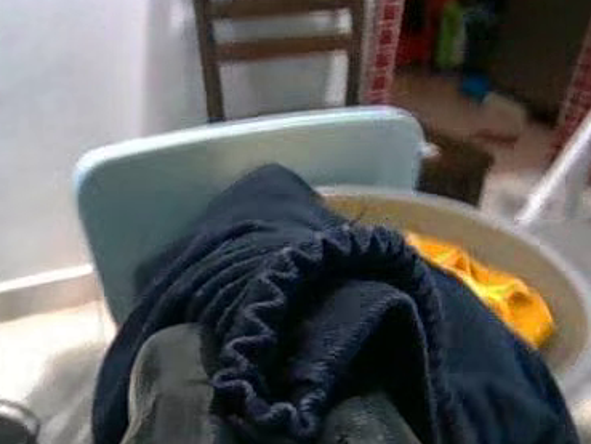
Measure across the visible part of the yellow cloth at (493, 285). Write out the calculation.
True size ≈ 13.7 cm
Edges: (438, 240), (551, 333)
Size in the image = sqrt((551 - 438)^2 + (333 - 240)^2) = 146 px
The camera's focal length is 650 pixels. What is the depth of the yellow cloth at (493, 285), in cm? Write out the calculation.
Distance = focal length * true size / size in the image = 650 * 13.7 / 146 = 61.0 cm
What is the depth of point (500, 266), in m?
0.596
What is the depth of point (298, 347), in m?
0.075
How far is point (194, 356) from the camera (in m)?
0.078
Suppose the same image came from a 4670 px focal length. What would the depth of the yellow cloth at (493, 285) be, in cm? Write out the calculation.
Distance = focal length * true size / size in the image = 4670 * 13.7 / 146 = 438.2 cm
